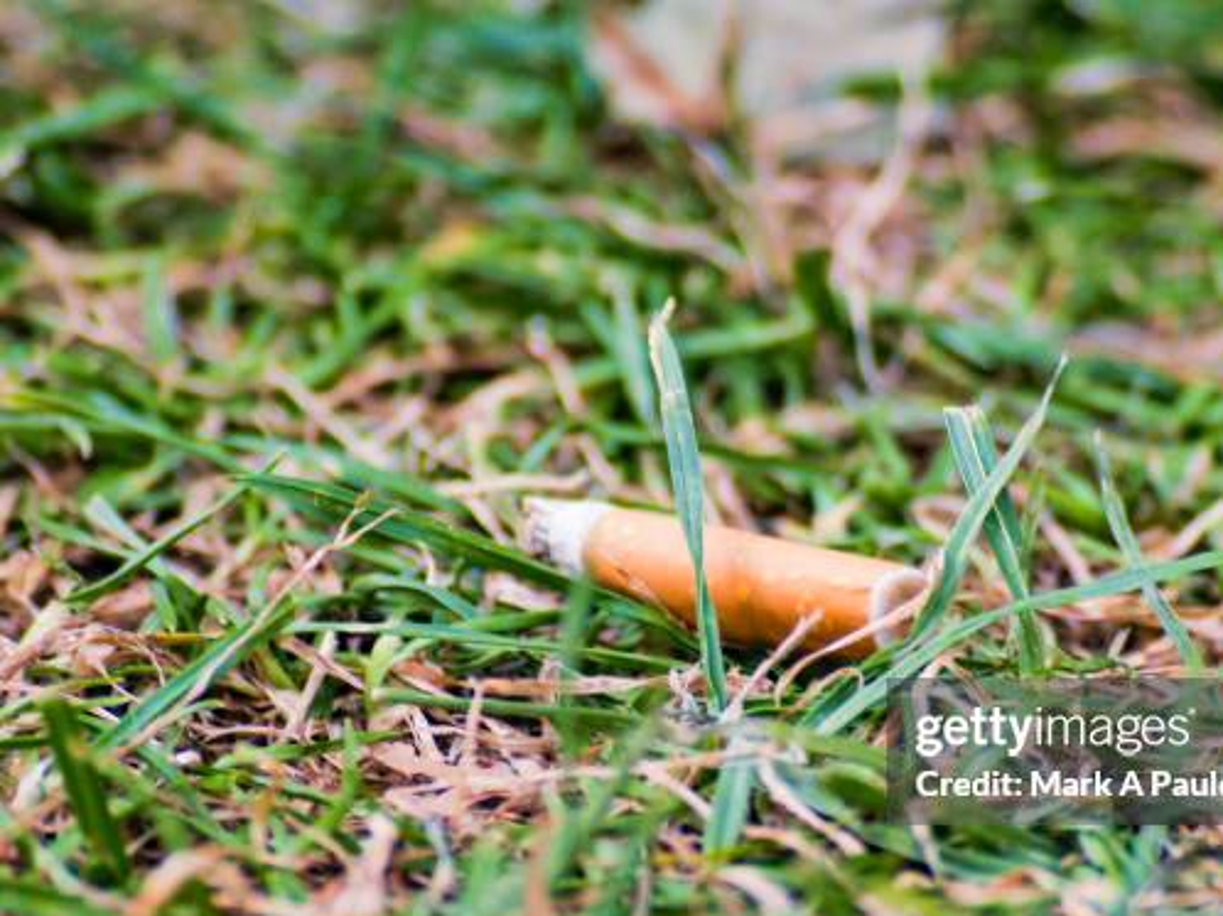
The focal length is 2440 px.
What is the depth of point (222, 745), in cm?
17.5
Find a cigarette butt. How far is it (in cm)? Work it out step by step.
Position in the image: (733, 573)
Edges: (531, 529), (909, 617)
Span in pixels = √((909 − 531)² + (617 − 529)²) = 388 px
Actual span ≈ 2.9 cm
Depth = focal length × actual span ÷ span in pixels = 2440 × 2.9 ÷ 388 = 18.2 cm
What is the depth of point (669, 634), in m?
0.184
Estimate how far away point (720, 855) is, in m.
0.161
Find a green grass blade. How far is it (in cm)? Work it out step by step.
Position in the image: (693, 534)
Edges: (664, 308), (733, 843)
Span in pixels = √((733 − 664)² + (843 − 308)²) = 539 px
Actual span ≈ 3.9 cm
Depth = focal length × actual span ÷ span in pixels = 2440 × 3.9 ÷ 539 = 17.7 cm
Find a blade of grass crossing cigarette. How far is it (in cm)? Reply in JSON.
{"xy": [983, 622], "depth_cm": 17.2}
